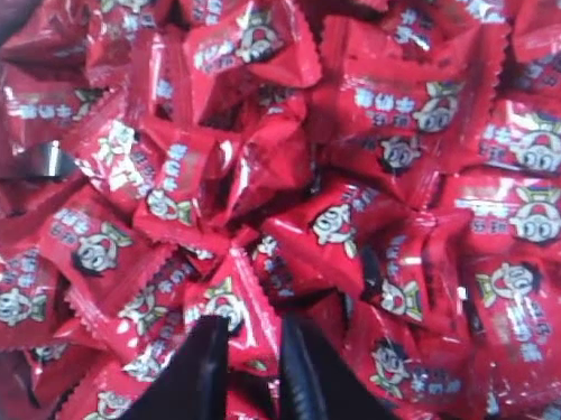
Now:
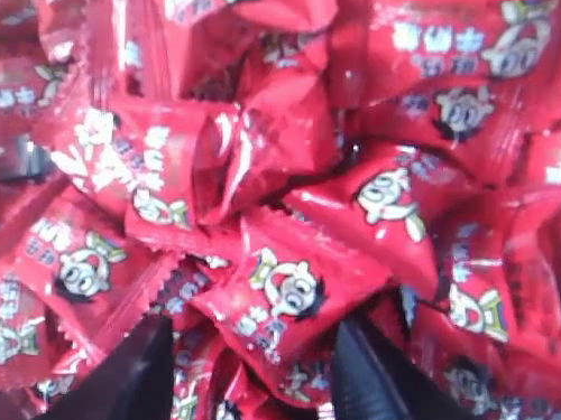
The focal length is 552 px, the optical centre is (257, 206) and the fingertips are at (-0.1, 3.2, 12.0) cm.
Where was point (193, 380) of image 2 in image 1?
[172, 349]
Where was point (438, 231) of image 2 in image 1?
[373, 243]
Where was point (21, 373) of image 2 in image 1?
[25, 336]
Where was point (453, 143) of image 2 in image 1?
[392, 176]
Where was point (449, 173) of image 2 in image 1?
[385, 201]
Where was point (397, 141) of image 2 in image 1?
[350, 174]
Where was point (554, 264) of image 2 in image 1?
[457, 269]
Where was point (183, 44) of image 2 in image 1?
[208, 88]
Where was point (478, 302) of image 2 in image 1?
[402, 291]
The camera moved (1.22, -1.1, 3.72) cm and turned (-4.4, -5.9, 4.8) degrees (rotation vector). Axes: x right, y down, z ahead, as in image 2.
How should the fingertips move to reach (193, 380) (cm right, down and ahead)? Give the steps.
Match in image 1: (172, 349)
Lens distortion: small
Corrected for the turn = (172, 349) rotated by (4.4, 5.9, -4.8) degrees = (241, 308)
Parallax in y = 308 - 380 = -72 px
Pixels from centre = 308 - 206 = 102 px
Depth = (focal length × move down - pixels from centre × move ahead) / parallax = (552 × (-1.1) - 102 × 3.72) / (-72) = (-607.2 - 379.44) / (-72) = -986.64 / (-72) = 13.7 cm
Right of the camera = (x - centre x) × depth / focal length = (193 - 257) × 13.7 / 552 = -1.6 cm
Down from the camera = (y - centre y) × depth / focal length = (380 - 206) × 13.7 / 552 = 4.3 cm
Offset = (right, down, depth) - fingertips = (-1.6, 4.3, 13.7) - (-0.1, 3.2, 12.0) = (-1.5, 1.1, 1.7) cm
Between the fingers? maybe
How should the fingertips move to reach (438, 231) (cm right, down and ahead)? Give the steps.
Match in image 1: (373, 243)
Lens distortion: small
Corrected for the turn = (373, 243) rotated by (4.4, 5.9, -4.8) degrees = (435, 188)
Parallax in y = 188 - 231 = -43 px
Pixels from centre = 188 - 206 = -18 px
Depth = (focal length × move down - pixels from centre × move ahead) / parallax = (552 × (-1.1) - (-18) × 3.72) / (-43) = (-607.2 - (-66.96)) / (-43) = -540.24 / (-43) = 12.6 cm
Right of the camera = (x - centre x) × depth / focal length = (438 - 257) × 12.6 / 552 = 4.1 cm
Down from the camera = (y - centre y) × depth / focal length = (231 - 206) × 12.6 / 552 = 0.6 cm
Offset = (right, down, depth) - fingertips = (4.1, 0.6, 12.6) - (-0.1, 3.2, 12.0) = (4.2, -2.6, 0.6) cm
Between the fingers? no
